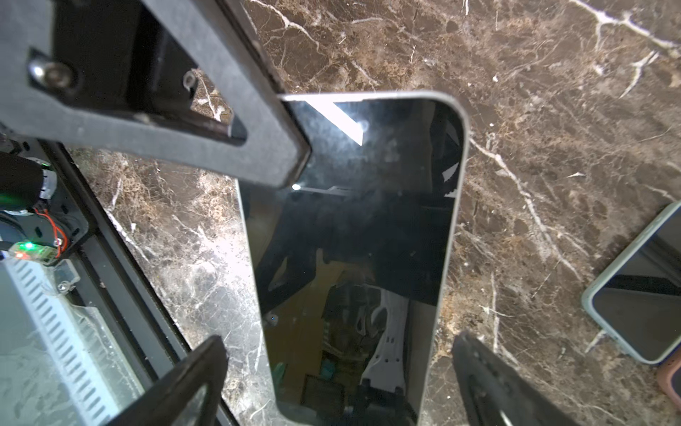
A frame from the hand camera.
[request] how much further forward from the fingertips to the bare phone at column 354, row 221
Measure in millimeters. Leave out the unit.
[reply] 6
